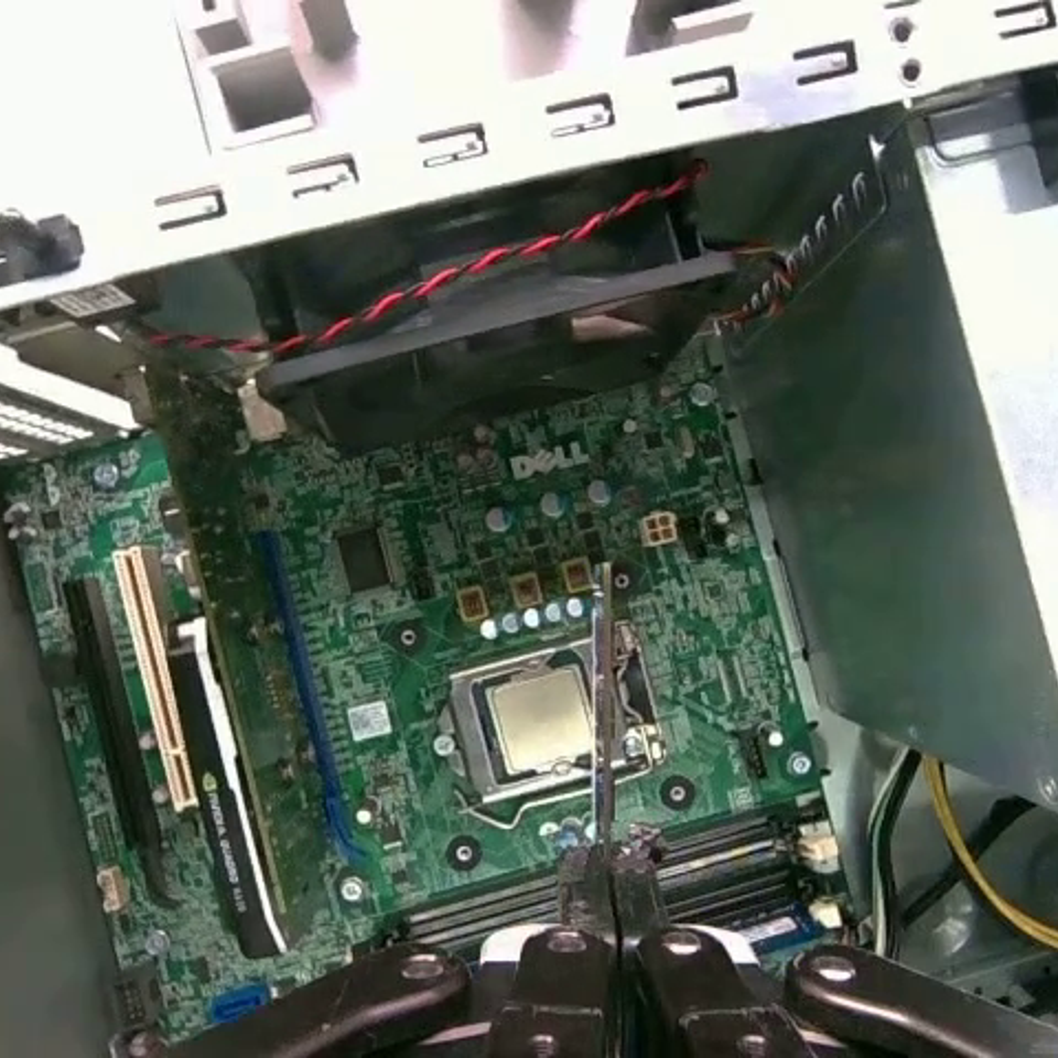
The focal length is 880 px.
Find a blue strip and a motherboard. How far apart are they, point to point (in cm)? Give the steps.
Blue strip: at (314, 704), depth: about 28.6 cm
Motherboard: at (318, 655), depth: about 29.6 cm
Difference in the image plane: about 1.5 cm
Depth difference = 29.6 - 28.6 = 1.0 cm
Straight-line distance = sqrt(difference in the image plane^2 + depth difference^2) = sqrt(1.5^2 + 1.0^2) = 1.8 cm
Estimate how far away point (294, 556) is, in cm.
29.6
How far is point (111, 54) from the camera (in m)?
0.31
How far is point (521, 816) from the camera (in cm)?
29.4
